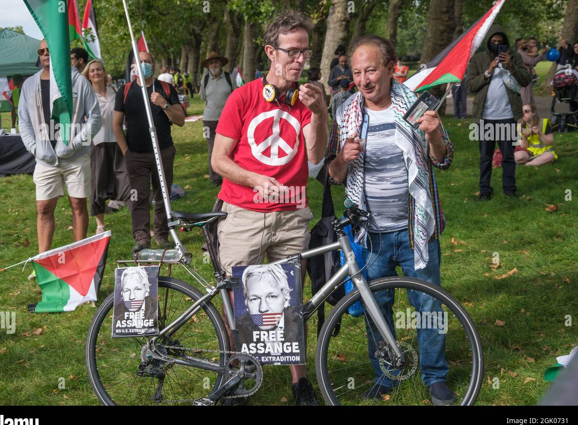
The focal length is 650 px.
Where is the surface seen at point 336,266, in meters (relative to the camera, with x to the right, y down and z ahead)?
(0.28, 0.32, 3.85)

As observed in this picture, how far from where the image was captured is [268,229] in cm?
381

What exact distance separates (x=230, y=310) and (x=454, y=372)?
1.66 meters

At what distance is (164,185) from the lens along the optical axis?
180 inches

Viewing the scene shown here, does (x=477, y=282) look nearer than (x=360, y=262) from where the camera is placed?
No

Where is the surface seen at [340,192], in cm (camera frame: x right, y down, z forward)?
(84, -32, 1051)

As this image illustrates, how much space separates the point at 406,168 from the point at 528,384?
5.44 ft

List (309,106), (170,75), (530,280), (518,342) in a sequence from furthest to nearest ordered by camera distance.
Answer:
(170,75) → (530,280) → (518,342) → (309,106)

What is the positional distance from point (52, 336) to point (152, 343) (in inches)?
75.0

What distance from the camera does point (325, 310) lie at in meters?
5.69

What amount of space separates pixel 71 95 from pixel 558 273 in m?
4.66

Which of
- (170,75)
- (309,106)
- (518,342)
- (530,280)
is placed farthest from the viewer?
(170,75)

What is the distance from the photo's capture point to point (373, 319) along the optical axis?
11.8 feet

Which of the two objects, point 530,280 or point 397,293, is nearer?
point 397,293

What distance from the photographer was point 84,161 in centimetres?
652

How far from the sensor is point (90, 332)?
12.5 ft

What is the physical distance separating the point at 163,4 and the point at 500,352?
28.0 meters

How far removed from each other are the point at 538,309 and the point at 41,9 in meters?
4.56

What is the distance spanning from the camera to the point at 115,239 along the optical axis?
8.25m

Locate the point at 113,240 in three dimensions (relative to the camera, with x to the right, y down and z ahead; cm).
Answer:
(-223, 36, 822)

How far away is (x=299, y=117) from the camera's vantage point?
376 cm

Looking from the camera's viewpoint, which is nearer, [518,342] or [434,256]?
[434,256]
